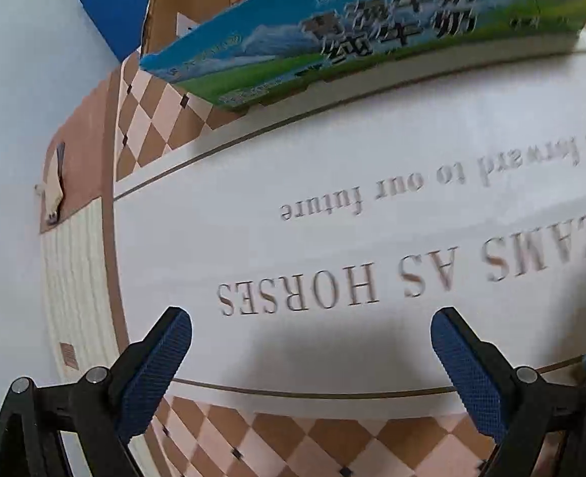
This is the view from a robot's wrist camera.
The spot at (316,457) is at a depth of 17.2 centimeters.
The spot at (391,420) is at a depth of 15.3 centimeters.
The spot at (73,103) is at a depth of 51.4 centimeters.
